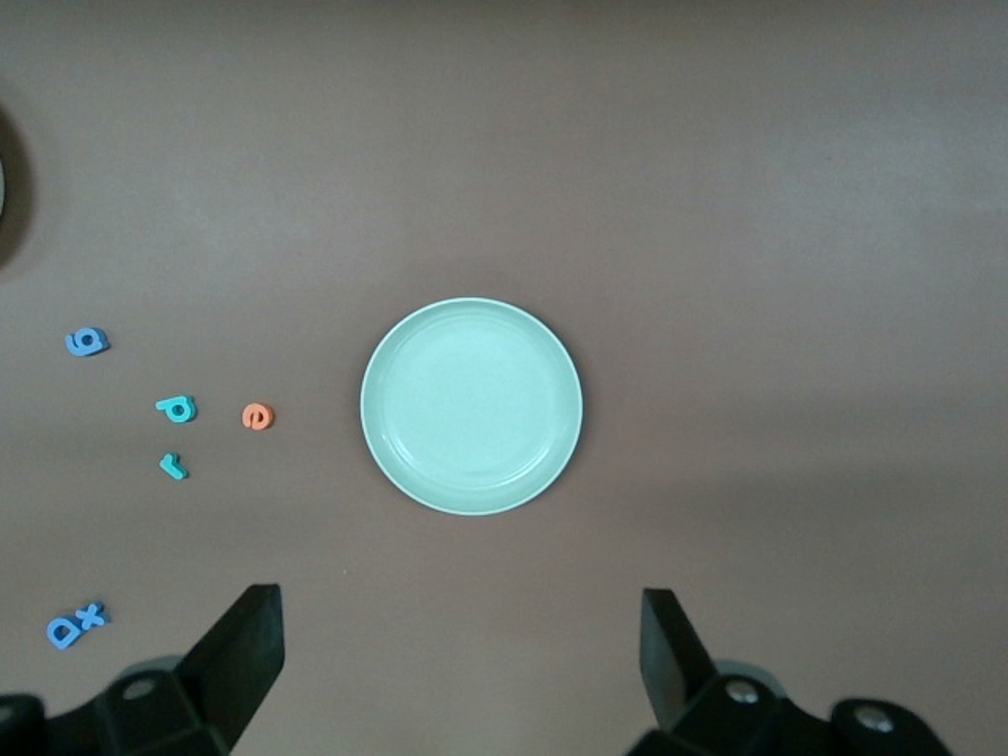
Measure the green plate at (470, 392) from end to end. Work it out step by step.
Physical size ≈ 19.8 cm
Opposite edges: (361, 406), (581, 406)
Size in the image = 581 - 361 = 220 px
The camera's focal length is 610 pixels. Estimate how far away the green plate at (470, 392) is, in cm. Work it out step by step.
Depth = focal length * physical size / size in the image = 610 * 19.8 / 220 = 54.9 cm
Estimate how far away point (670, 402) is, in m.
0.56
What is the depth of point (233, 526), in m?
0.60
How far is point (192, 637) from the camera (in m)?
0.62
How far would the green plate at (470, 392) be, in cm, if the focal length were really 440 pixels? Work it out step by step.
Depth = focal length * physical size / size in the image = 440 * 19.8 / 220 = 39.6 cm
